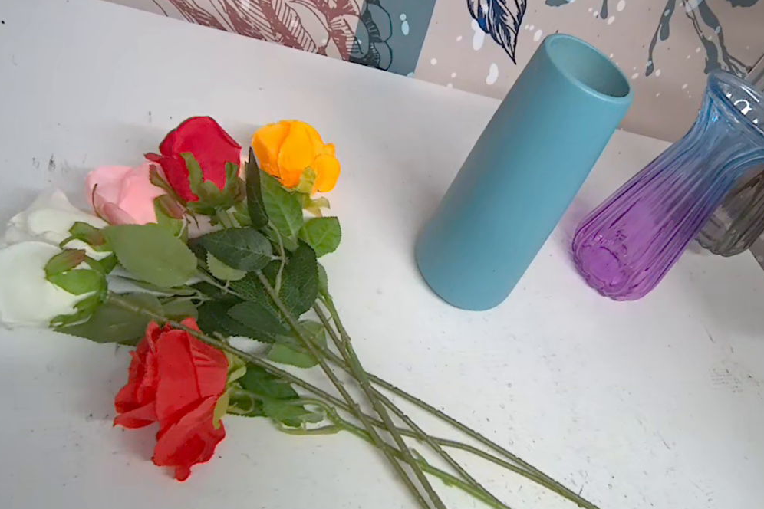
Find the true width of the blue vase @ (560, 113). 0.082 metres.
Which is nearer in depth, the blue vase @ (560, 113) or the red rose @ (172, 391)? The red rose.
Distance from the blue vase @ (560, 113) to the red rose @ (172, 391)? 0.278 metres.
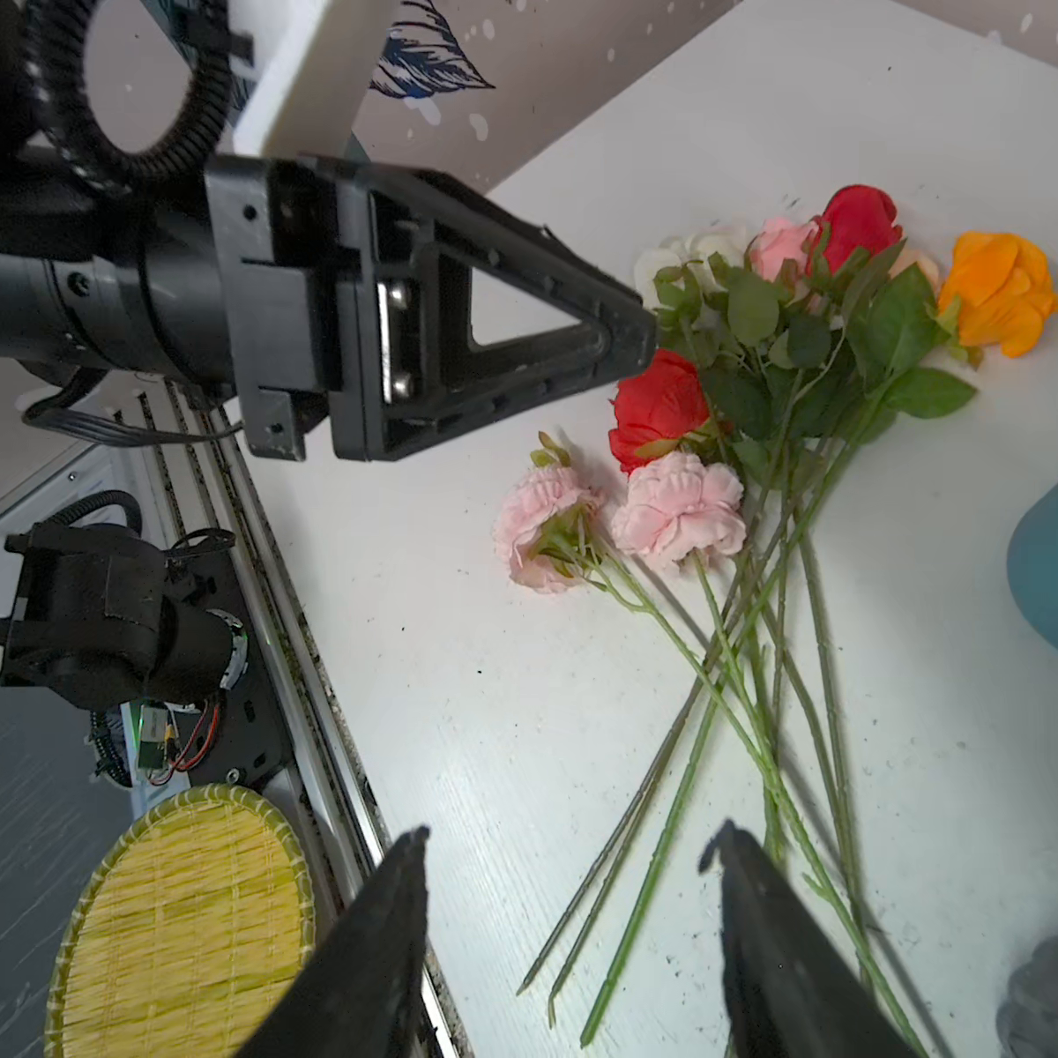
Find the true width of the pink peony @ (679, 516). 0.074 metres.
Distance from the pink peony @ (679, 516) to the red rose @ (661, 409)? 0.078 metres.
